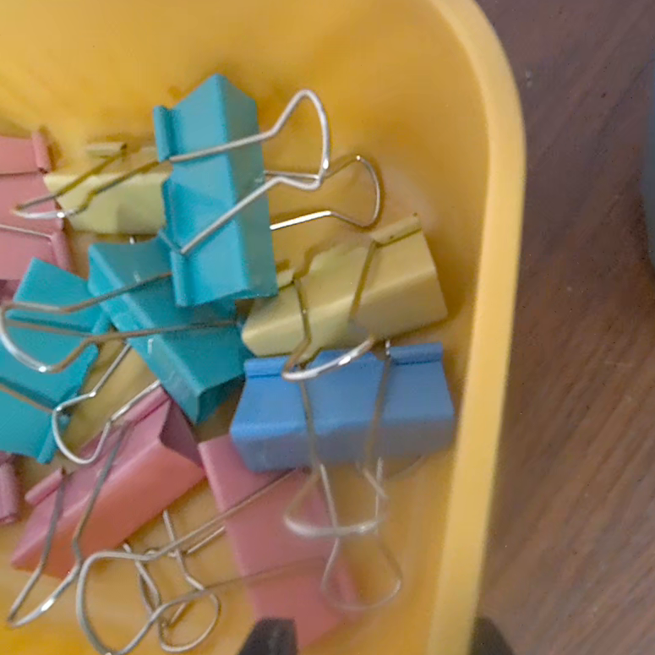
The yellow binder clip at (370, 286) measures 2.5cm across.
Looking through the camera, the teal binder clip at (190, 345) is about 15.5cm away.
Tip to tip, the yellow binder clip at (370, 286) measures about 5.3cm.
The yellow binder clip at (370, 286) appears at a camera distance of 14.5cm.
